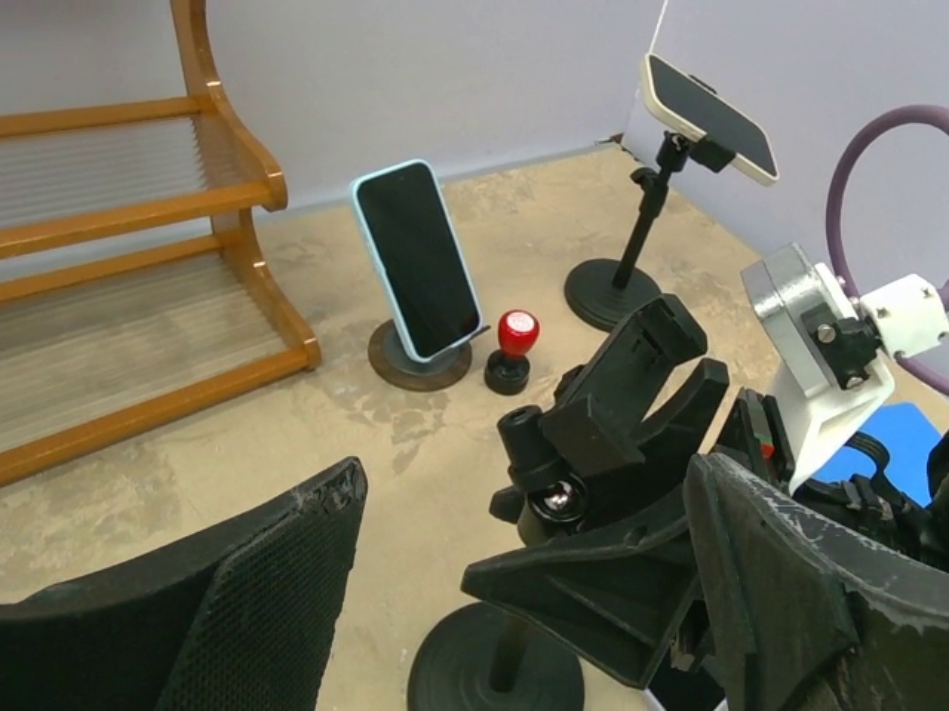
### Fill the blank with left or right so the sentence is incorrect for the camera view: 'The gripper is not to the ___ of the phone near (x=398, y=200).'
right

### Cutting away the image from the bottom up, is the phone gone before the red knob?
no

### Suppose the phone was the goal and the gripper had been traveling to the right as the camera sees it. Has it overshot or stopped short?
overshot

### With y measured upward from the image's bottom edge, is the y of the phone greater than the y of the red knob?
yes

